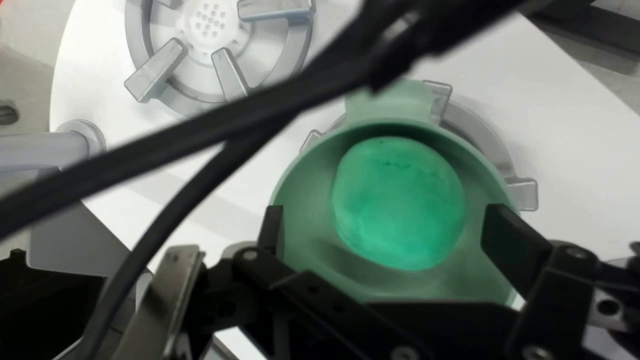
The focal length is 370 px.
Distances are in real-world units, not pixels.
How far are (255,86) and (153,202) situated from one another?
124mm

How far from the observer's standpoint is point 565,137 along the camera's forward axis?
217 millimetres

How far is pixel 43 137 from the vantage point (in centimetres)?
24.9

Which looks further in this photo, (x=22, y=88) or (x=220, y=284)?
(x=22, y=88)

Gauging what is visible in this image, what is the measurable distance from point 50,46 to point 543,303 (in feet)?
5.656

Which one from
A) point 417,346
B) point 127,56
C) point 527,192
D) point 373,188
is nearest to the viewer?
point 417,346

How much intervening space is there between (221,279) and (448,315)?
0.211ft

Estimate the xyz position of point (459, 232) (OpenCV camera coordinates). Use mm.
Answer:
(62, 23, 163)

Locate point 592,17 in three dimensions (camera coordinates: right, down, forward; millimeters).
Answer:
(696, -416, 936)

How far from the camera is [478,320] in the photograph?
0.282 feet

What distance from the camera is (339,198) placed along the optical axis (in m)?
0.166

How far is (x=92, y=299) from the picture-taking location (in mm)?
1311

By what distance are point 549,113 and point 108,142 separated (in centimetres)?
30.6

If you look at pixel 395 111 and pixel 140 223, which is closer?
pixel 395 111

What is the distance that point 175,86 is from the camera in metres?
0.260

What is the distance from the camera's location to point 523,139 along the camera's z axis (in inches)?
8.74

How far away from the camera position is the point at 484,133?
0.727ft

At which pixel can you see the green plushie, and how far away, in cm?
[399,203], 15.3 cm
